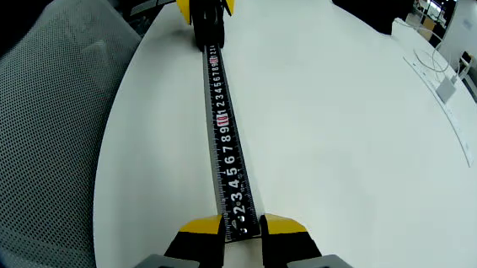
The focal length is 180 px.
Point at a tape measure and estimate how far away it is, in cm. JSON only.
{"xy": [232, 184], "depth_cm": 13.3}
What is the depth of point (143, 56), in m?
0.263
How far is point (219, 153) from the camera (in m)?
0.147
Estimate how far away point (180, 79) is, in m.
0.216
